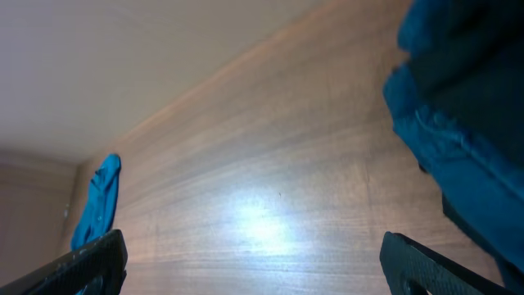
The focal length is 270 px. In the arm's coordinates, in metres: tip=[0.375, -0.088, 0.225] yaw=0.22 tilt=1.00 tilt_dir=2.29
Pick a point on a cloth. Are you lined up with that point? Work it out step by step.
Cloth: at (467, 62)
Spot straight below the gripper: (400, 255)
Error right in the picture ≈ 0.086 m
Error up in the picture ≈ 0.112 m
Picture right, in the arm's axes = (cos(yaw), sin(yaw)) = (cos(0.22), sin(0.22)) = (0.976, 0.218)
Picture up, in the arm's axes = (-sin(yaw), cos(yaw)) = (-0.218, 0.976)
Move = error right × picture right + error up × picture up = 0.086 × (0.976, 0.218) + 0.112 × (-0.218, 0.976) = (0.060, 0.128) m
Goal = tip + move = (0.375, -0.088) + (0.060, 0.128) = (0.435, 0.040) m
Distance to move = √(0.060² + 0.128²) = 0.141 m
Lined up (within 0.02 m)? 0.141 ≥ 0.02, so no
